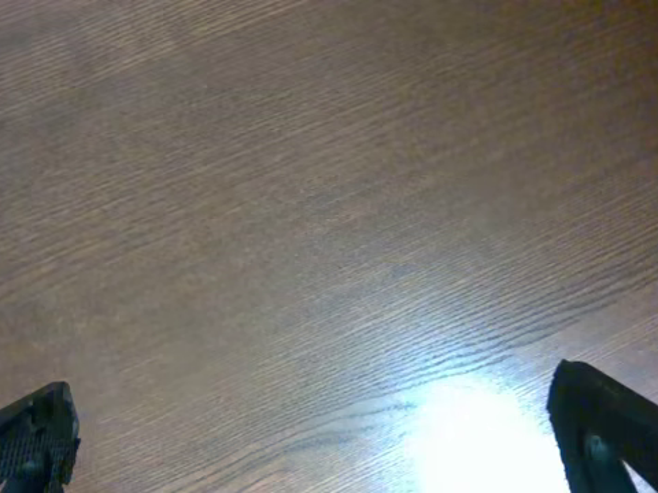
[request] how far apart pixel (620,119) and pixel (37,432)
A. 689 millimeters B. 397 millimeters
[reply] B
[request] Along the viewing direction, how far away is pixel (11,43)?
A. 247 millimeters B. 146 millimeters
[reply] A
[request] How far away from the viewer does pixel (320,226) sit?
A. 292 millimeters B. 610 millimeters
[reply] A
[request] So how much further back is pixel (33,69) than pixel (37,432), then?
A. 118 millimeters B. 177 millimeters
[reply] B
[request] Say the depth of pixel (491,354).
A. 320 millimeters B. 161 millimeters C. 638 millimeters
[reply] A
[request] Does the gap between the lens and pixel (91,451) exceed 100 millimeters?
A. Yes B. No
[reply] A
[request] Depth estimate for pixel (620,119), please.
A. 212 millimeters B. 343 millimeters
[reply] B
